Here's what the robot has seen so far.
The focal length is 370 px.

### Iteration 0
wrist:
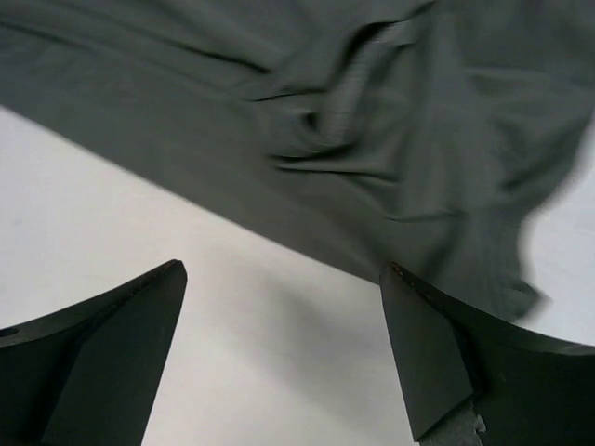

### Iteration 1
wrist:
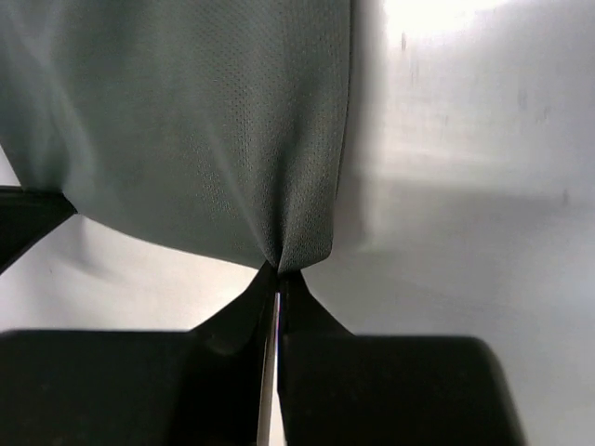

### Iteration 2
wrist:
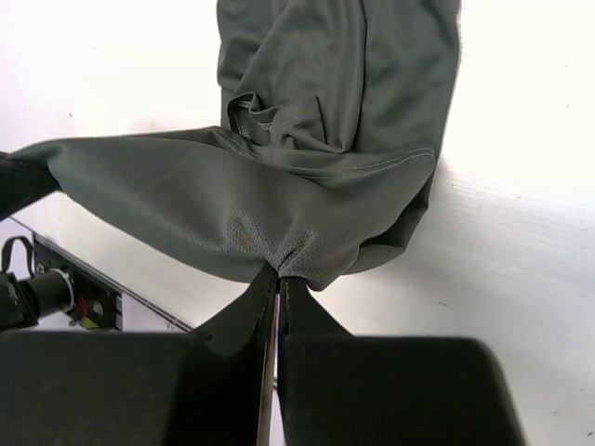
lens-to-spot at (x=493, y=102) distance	23.9 centimetres
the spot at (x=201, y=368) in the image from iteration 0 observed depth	29.2 centimetres
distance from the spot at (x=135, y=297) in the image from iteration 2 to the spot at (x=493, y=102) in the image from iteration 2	46.3 centimetres
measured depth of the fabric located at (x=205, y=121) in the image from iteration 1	14.3 centimetres
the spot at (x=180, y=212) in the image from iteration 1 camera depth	17.6 centimetres
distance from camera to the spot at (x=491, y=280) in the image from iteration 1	11.9 centimetres
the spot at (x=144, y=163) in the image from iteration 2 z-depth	17.8 centimetres
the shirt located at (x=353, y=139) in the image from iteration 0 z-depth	23.5 centimetres
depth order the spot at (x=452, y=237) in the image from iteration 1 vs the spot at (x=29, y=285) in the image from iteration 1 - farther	The spot at (x=29, y=285) in the image from iteration 1
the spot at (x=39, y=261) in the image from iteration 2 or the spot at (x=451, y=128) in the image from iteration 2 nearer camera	The spot at (x=451, y=128) in the image from iteration 2
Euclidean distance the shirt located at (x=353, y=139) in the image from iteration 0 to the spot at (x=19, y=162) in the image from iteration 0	28.6 centimetres
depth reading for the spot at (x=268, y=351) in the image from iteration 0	27.8 centimetres
